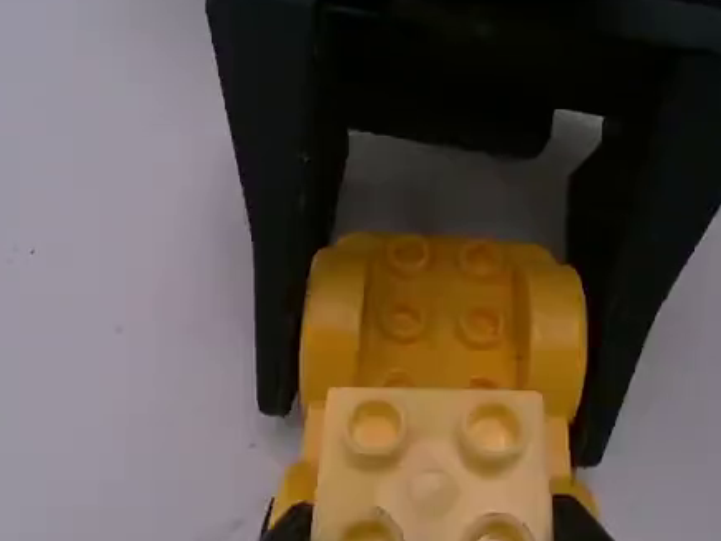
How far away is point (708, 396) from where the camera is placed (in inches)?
5.74

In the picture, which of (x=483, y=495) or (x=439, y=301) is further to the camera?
(x=439, y=301)

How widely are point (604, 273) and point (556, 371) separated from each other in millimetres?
23

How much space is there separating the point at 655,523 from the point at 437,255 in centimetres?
7.5

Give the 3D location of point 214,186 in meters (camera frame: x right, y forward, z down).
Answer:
(-0.039, 0.182, -0.023)

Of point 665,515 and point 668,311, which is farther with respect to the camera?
point 668,311

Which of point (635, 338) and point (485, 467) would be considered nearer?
point (485, 467)

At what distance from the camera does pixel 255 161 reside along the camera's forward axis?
0.117m

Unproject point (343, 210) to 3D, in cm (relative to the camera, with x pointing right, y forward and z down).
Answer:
(-0.4, 17.7, -1.6)

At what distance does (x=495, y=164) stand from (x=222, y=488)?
113 mm

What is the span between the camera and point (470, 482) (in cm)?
8.3

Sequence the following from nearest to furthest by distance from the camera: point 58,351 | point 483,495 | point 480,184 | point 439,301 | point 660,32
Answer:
point 483,495 < point 660,32 < point 439,301 < point 58,351 < point 480,184

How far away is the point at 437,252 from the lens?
0.132 metres

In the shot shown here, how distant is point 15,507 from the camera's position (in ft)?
0.448

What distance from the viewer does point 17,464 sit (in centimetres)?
14.1

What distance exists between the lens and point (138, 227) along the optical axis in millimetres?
175

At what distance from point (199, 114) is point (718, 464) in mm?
167

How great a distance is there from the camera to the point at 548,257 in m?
0.129

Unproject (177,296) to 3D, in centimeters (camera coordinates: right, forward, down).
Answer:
(-4.4, 16.3, 0.7)

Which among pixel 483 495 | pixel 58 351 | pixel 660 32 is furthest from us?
pixel 58 351

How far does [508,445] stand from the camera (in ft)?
0.282

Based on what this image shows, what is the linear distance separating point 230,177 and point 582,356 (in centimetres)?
11.1

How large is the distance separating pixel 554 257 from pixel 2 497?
13.8 centimetres
